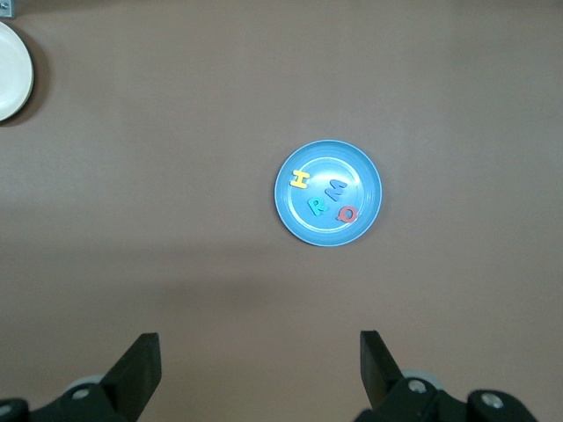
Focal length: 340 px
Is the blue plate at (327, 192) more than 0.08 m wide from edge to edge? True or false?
true
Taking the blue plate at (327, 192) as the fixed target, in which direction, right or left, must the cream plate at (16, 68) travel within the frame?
right
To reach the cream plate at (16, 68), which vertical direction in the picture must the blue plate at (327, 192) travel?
up
